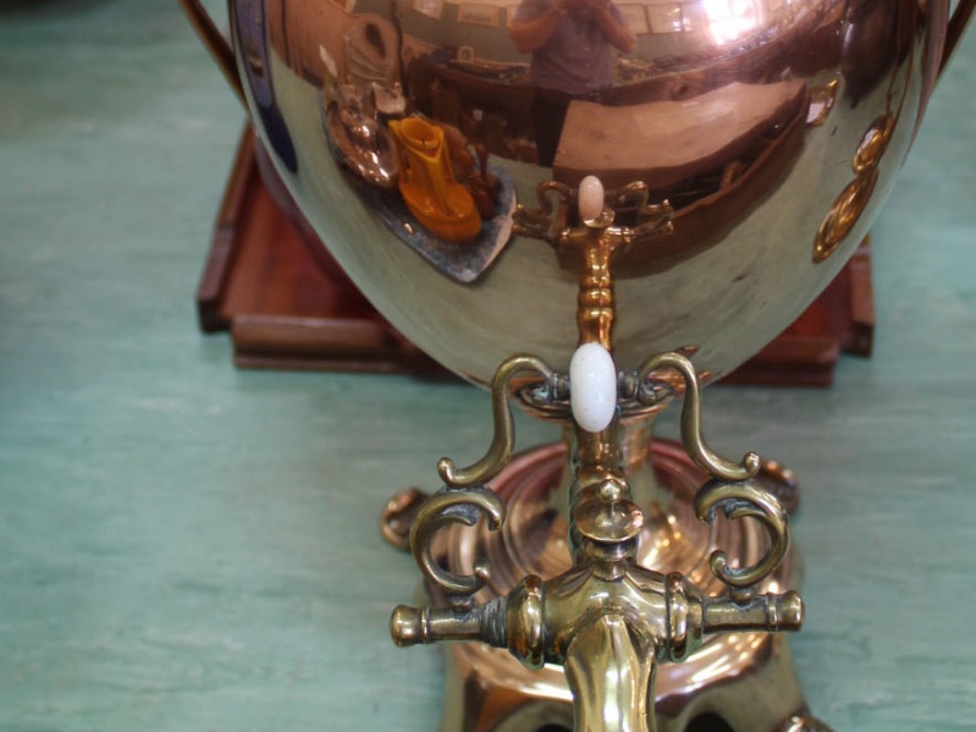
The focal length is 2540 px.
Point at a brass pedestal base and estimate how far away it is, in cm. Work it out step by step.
Position in the image: (545, 695)
Endpoints: (450, 644), (790, 658)
Apparent size = √((790 − 450)² + (658 − 644)²) = 340 px
True size ≈ 11.6 cm
Depth = focal length × true size ÷ apparent size = 2540 × 11.6 ÷ 340 = 86.7 cm
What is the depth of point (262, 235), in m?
1.059
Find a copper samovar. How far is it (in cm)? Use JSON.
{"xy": [594, 59], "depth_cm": 72.3}
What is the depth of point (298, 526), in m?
0.955
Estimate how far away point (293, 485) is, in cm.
97.1
